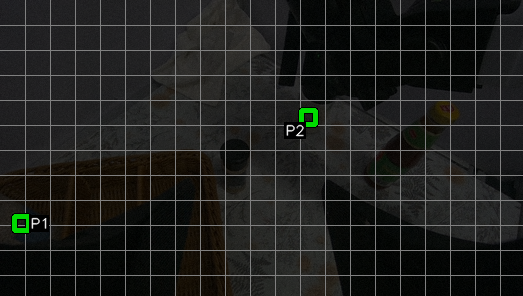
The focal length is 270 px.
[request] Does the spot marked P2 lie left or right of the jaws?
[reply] Right, no doubt.
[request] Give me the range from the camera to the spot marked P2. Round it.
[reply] Estimated at 49 cm.
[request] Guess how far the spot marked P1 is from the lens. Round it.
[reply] Depth: 28 cm.
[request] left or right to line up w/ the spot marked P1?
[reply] Left, I think.
